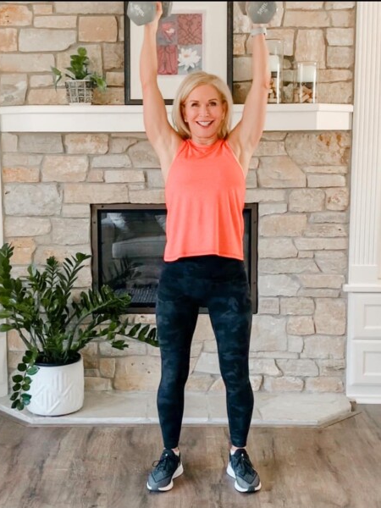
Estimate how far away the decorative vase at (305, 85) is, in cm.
324.8
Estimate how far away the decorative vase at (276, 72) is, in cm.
323.2
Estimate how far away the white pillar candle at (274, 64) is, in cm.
321.3
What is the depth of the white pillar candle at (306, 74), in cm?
324.4
